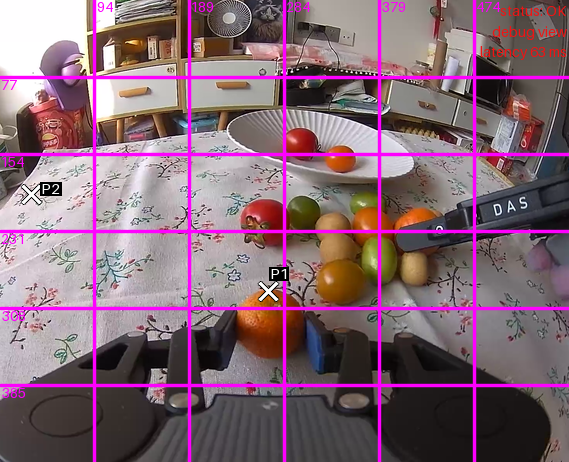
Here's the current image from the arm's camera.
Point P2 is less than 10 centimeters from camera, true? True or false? False
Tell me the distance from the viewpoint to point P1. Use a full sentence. From the viewpoint of this photo, point P1 is 13.9 centimeters away.
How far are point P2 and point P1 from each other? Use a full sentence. From point P2 to point P1 it is 33.4 centimeters.
